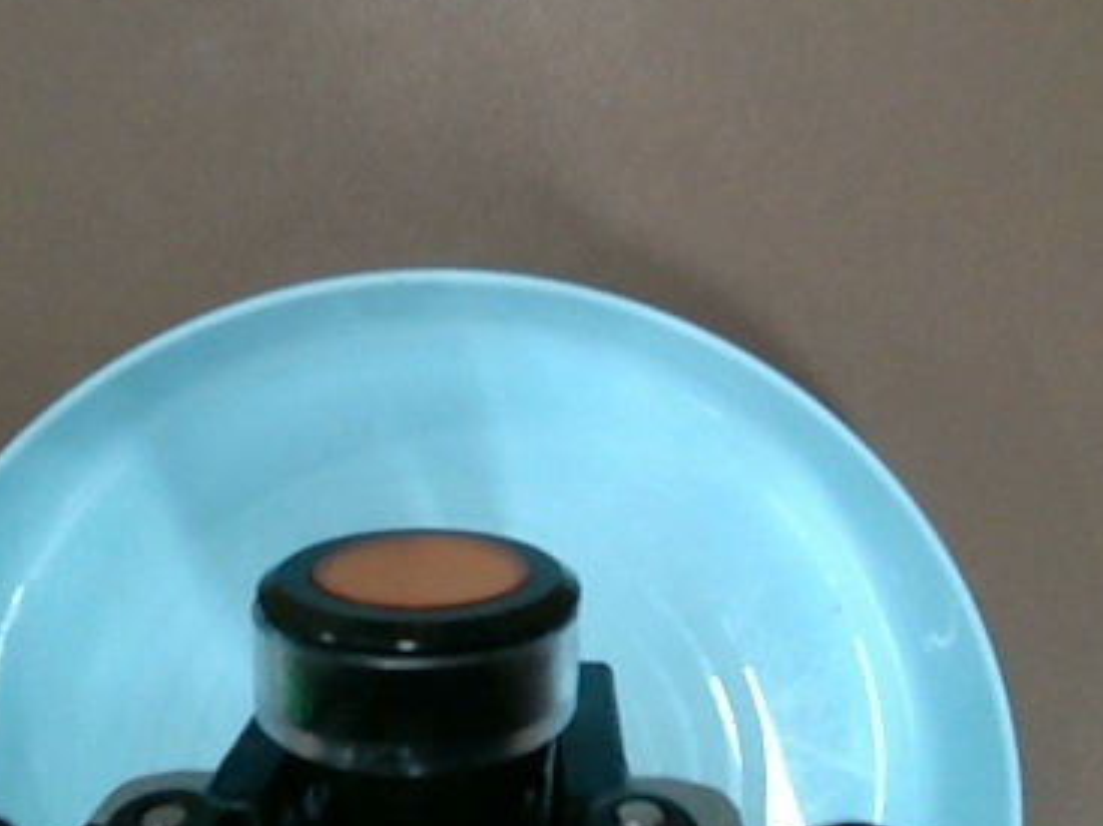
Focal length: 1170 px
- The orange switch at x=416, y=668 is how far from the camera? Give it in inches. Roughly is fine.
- It's roughly 4 in from the lens.
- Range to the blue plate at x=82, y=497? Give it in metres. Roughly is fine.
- Looks like 0.19 m.
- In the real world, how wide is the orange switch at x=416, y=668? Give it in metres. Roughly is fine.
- My estimate is 0.03 m.
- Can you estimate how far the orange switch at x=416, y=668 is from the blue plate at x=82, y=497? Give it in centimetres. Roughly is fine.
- That's roughly 9 cm.
